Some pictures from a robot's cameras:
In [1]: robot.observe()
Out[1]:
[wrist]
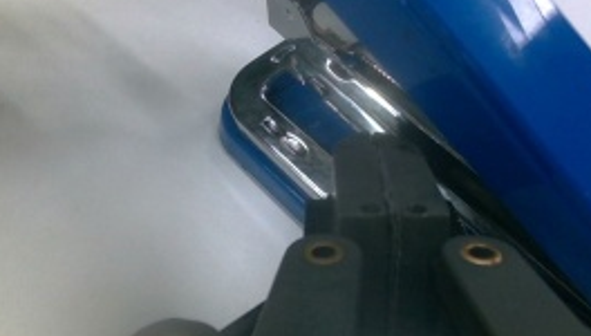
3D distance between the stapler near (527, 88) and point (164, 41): 5.0 inches
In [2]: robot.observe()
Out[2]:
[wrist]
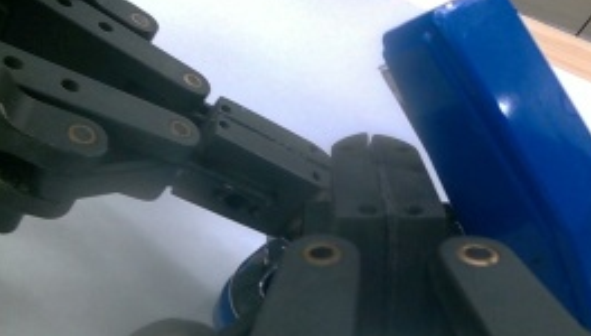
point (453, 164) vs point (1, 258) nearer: Point (453, 164)
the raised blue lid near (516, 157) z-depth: 2.8 inches
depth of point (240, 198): 4.8 inches
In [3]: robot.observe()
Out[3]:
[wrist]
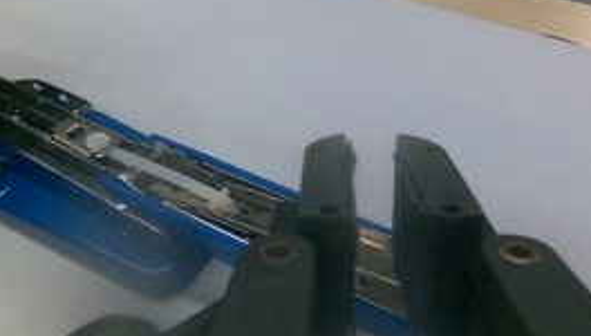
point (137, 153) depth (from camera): 6.4 inches
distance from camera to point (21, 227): 7.1 inches
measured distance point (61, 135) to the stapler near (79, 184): 0.7 inches
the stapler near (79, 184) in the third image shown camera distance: 6.7 inches
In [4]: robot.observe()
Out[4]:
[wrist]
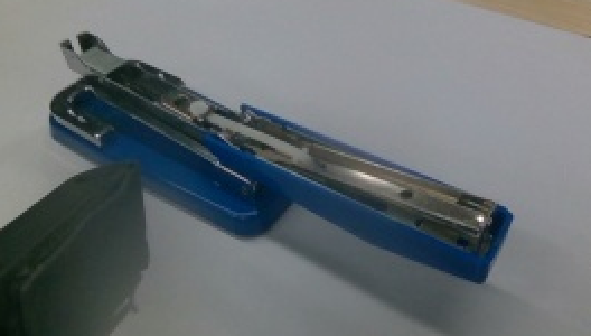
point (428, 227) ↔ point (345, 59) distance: 6.1 inches
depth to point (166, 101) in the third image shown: 9.3 inches
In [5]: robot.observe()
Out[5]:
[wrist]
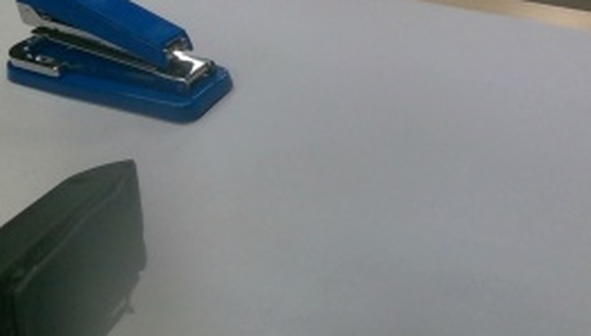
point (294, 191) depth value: 8.6 inches
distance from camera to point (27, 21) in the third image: 11.7 inches
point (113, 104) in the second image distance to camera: 4.0 inches
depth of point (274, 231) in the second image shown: 5.1 inches
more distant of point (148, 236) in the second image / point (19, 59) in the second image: Point (148, 236) in the second image
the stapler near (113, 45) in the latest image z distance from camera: 10.6 inches
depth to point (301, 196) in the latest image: 8.5 inches
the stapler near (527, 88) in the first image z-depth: 2.6 inches
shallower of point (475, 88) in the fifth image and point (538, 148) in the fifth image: Point (538, 148) in the fifth image
